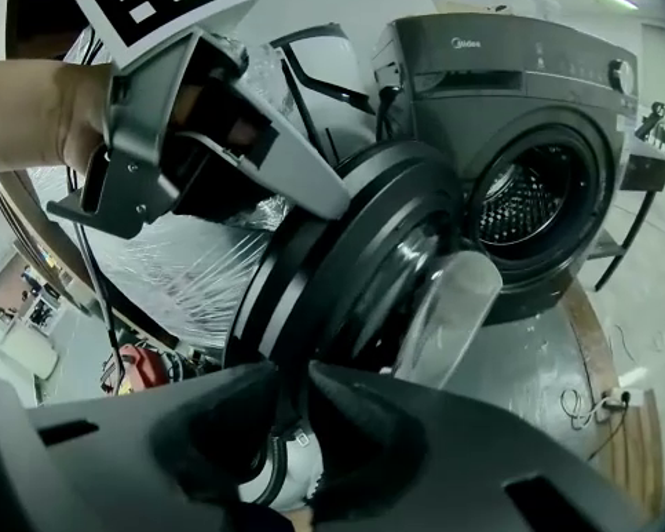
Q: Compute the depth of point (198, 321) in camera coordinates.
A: About 0.445 m
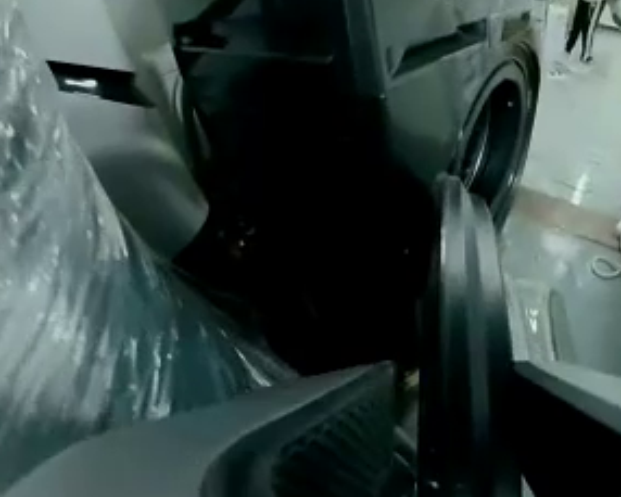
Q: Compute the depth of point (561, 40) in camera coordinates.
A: About 2.313 m
